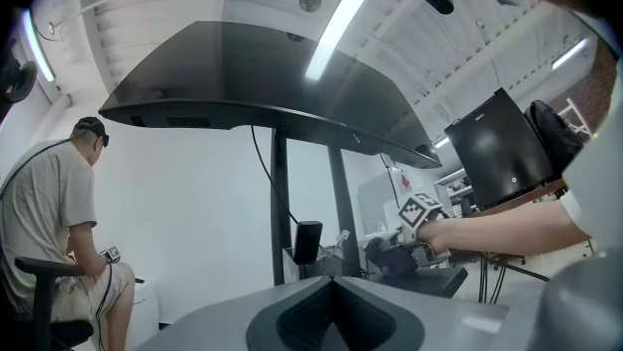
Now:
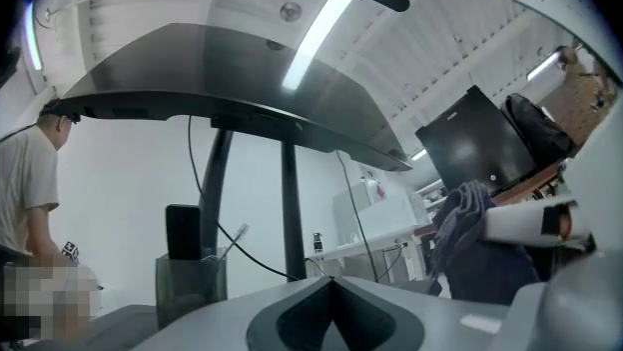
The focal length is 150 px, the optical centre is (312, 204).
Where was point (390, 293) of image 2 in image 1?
on the gripper
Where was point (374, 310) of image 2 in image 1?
on the gripper
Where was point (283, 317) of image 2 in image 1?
on the gripper
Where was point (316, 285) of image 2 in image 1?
on the gripper
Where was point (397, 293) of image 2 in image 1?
on the gripper
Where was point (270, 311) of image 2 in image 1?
on the gripper
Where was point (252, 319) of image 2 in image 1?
on the gripper
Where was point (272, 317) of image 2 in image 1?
on the gripper
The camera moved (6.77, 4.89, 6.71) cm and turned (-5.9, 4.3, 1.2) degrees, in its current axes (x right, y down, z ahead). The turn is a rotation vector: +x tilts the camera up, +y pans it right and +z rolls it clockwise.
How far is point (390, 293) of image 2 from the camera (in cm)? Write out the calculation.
Same point in image 1: it moves with the camera, so can't triangulate
Depth by eye ≈ 7.2 cm
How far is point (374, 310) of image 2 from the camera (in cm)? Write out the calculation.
Same point in image 1: it moves with the camera, so can't triangulate
Depth by eye ≈ 6.1 cm
